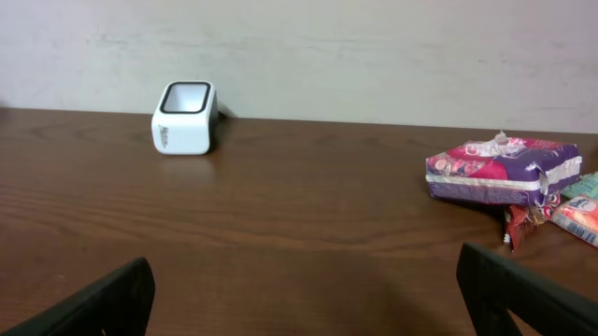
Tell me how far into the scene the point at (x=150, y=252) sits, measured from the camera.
12.2 inches
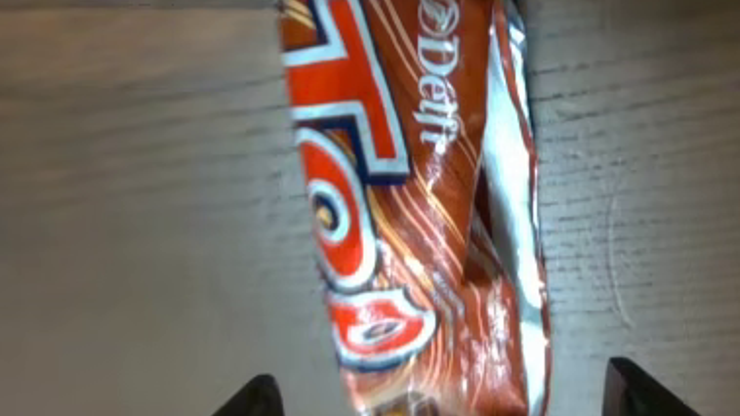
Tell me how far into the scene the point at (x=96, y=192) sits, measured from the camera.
6.3 inches
